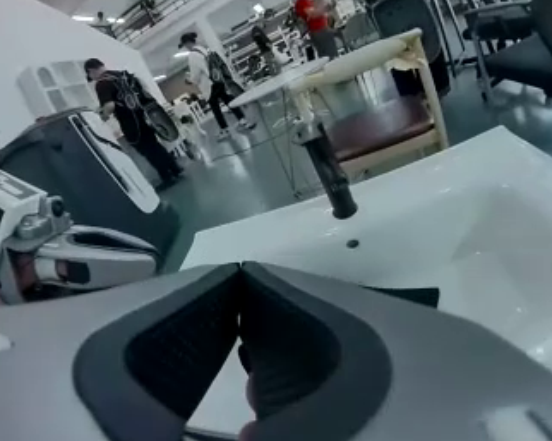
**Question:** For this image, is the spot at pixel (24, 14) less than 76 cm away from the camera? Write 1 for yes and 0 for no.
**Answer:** 0

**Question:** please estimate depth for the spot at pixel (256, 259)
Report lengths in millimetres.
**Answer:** 511 mm.

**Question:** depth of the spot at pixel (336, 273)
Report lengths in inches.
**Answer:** That's 19.3 in.

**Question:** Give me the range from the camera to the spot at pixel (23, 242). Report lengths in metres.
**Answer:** The depth is 0.163 m.

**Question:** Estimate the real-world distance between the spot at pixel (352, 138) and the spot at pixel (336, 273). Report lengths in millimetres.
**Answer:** The distance is about 504 mm.

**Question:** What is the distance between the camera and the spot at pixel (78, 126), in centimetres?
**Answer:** 116.7 cm or so.

